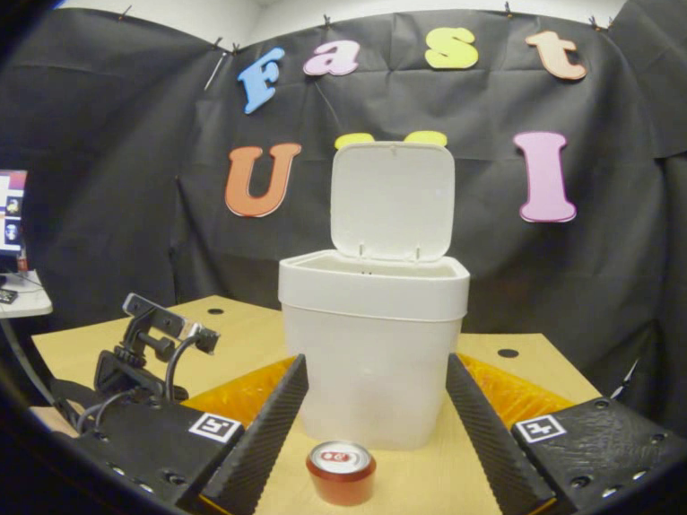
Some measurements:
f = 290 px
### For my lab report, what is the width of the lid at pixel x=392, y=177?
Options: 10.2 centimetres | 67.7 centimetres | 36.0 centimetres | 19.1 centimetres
19.1 centimetres

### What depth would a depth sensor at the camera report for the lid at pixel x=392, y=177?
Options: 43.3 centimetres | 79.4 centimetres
43.3 centimetres

